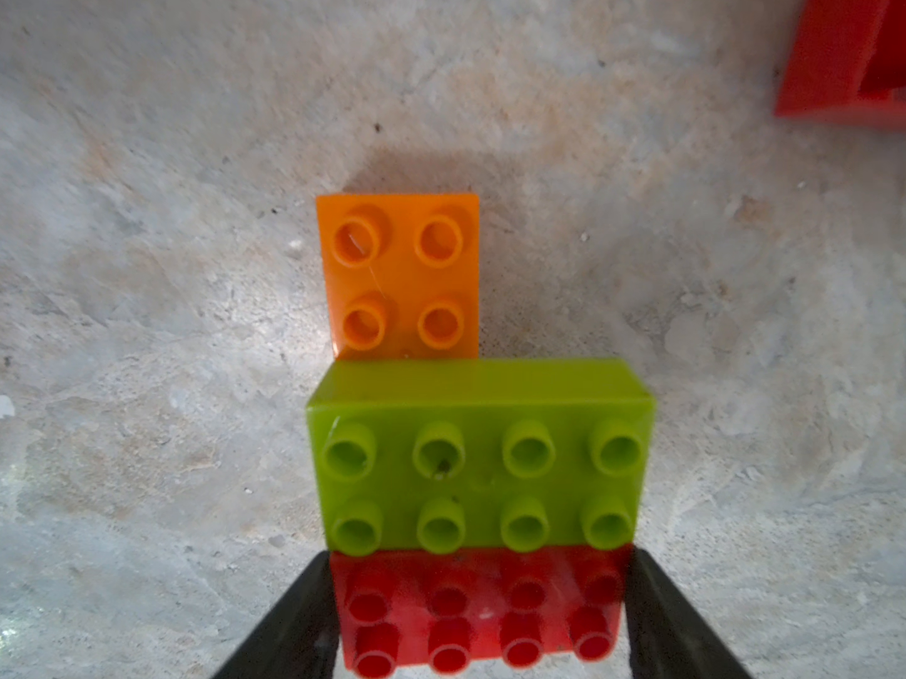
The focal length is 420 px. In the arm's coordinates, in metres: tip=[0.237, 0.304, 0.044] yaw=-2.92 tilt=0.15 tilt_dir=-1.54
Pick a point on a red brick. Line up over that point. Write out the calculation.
Red brick: at (478, 626)
Where the gripper would land: (477, 568)
Gap right in the picture ≈ 0.000 m
Gap up in the picture ≈ -0.006 m
Picture right, in the arm's axes = (cos(yaw), sin(yaw)) = (cos(-2.92), sin(-2.92)) = (-0.976, -0.220)
Picture up, in the arm's axes = (-sin(yaw), cos(yaw)) = (0.220, -0.976)
Move = gap right × picture right + gap up × picture up = 0.000 × (-0.976, -0.220) + (-0.006) × (0.220, -0.976) = (-0.001, 0.006) m
New position = tip + move = (0.237, 0.304) + (-0.001, 0.006) = (0.236, 0.310) m
Distance to move = √((-0.001)² + 0.006²) = 0.006 m
Lined up before the move (within 0.02 m)? 0.006 < 0.02, so yes
